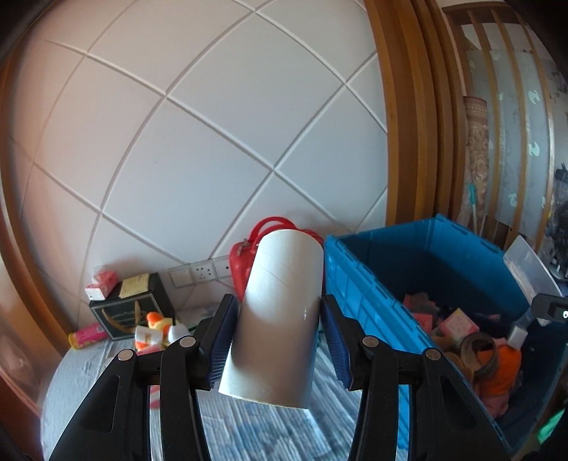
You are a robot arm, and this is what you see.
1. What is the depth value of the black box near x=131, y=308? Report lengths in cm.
57 cm
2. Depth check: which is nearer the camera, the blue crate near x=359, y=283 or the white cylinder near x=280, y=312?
The white cylinder
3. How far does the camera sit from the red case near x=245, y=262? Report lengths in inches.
24 in
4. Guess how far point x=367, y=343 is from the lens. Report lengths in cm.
8 cm
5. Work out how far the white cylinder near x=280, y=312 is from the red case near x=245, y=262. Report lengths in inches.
20 in
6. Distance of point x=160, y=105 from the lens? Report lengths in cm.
48 cm
